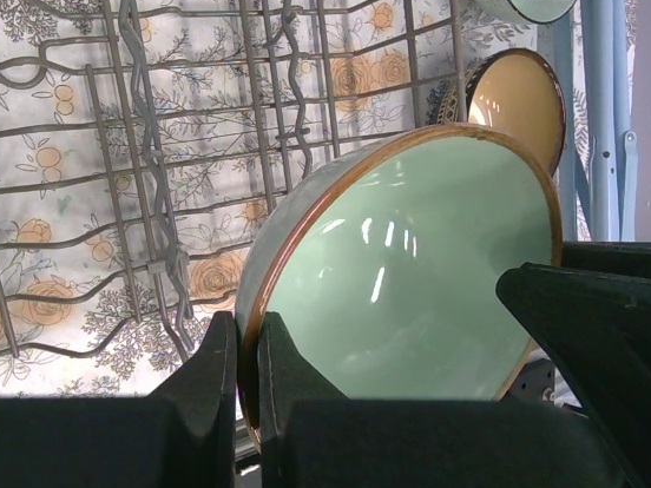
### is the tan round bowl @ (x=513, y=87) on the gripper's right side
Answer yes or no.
Yes.

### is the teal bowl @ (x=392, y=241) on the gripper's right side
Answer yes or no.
Yes.

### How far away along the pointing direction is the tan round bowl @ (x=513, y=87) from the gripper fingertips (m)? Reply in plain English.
The approach-axis offset between the TCP and the tan round bowl @ (x=513, y=87) is 0.263 meters.

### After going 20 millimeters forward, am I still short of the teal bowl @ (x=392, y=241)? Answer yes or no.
Yes.

